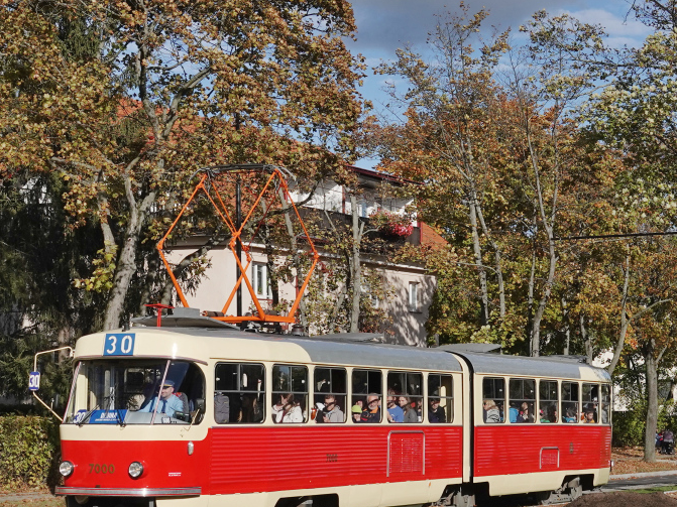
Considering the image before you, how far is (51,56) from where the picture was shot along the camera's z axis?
27.7 meters

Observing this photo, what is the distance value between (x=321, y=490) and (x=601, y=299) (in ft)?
78.3

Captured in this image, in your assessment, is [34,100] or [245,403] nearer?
[245,403]

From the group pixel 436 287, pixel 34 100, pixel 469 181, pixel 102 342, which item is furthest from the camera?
pixel 436 287

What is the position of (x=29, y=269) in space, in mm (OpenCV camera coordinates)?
(-8579, 444, 36405)

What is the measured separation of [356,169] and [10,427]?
573 inches

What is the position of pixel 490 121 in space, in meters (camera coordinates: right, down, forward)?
(3.99, -3.46, 33.68)

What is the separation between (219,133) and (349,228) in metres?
12.3

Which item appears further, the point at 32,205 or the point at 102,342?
the point at 32,205

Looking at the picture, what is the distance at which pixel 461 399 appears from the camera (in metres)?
23.0

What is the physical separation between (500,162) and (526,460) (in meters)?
13.1

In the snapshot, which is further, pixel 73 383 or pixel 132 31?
pixel 132 31

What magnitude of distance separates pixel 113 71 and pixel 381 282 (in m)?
13.4

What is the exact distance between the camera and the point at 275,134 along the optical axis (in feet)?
92.8

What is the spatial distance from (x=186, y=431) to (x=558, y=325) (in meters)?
30.2

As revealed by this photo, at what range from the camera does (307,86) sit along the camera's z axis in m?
29.5

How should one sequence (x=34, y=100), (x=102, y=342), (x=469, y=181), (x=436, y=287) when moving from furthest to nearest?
1. (x=436, y=287)
2. (x=469, y=181)
3. (x=34, y=100)
4. (x=102, y=342)

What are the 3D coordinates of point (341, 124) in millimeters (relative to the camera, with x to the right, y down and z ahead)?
(74, -3076, 30784)

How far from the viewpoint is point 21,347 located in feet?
122

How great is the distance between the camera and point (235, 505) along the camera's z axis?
58.1 ft

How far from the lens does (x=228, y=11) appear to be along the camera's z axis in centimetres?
2803

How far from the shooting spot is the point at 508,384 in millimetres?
24407

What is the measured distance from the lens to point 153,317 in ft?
63.6
